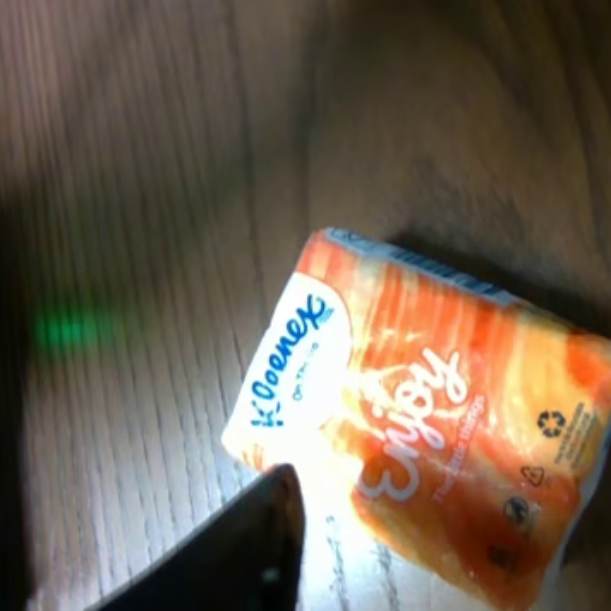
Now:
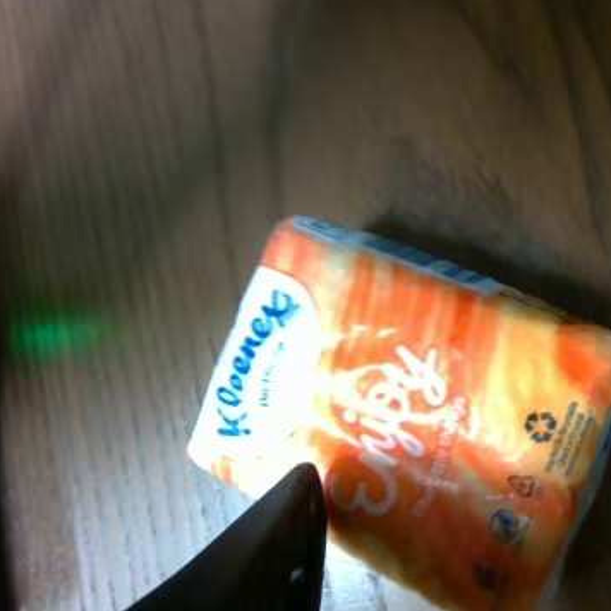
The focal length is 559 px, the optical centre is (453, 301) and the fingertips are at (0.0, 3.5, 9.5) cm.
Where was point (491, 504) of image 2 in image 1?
[505, 492]
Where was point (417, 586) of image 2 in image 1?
[435, 565]
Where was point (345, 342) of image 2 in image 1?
[375, 344]
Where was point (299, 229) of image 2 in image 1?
[332, 240]
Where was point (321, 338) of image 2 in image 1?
[352, 340]
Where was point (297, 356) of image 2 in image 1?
[329, 355]
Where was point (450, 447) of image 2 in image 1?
[469, 440]
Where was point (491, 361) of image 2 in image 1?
[508, 364]
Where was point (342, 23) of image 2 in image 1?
[369, 49]
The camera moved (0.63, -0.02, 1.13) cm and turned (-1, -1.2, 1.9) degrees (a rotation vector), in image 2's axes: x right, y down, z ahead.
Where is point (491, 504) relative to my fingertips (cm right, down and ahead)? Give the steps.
Match in image 1: (505, 492)
Lens distortion: small
With the camera's turn undone = (505, 492) rotated by (1, 1.2, -1.9) degrees = (523, 480)
Disparity in x = 523 - 491 = 32 px
Pixels from centre = 523 - 453 = 70 px
Depth = (focal length × move right - pixels from centre × move ahead) / disparity = (559 × 0.63 - 70 × 1.13) / 32 = (352.17 - 79.1) / 32 = 273.07 / 32 = 8.5 cm
Right of the camera = (x - centre x) × depth / focal length = (491 - 453) × 8.5 / 559 = 0.6 cm
Down from the camera = (y - centre y) × depth / focal length = (504 - 301) × 8.5 / 559 = 3.1 cm
Offset = (right, down, depth) - fingertips = (0.6, 3.1, 8.5) - (0.0, 3.5, 9.5) = (0.6, -0.4, -1.0) cm
If I closed now, would that point be between the fingertips? yes
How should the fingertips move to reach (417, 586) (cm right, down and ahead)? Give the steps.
Match in image 1: (435, 565)
Lens distortion: small
With the camera's turn undone = (435, 565) rotated by (1, 1.2, -1.9) degrees = (455, 553)
Disparity in x = 455 - 417 = 38 px
Pixels from centre = 455 - 453 = 2 px
Depth = (focal length × move right - pixels from centre × move ahead) / disparity = (559 × 0.63 - 2 × 1.13) / 38 = (352.17 - 2.26) / 38 = 349.91 / 38 = 9.2 cm
Right of the camera = (x - centre x) × depth / focal length = (417 - 453) × 9.2 / 559 = -0.6 cm
Down from the camera = (y - centre y) × depth / focal length = (586 - 301) × 9.2 / 559 = 4.7 cm
Offset = (right, down, depth) - fingertips = (-0.6, 4.7, 9.2) - (0.0, 3.5, 9.5) = (-0.6, 1.2, -0.3) cm
If I closed now, would that point be between the fingertips? maybe
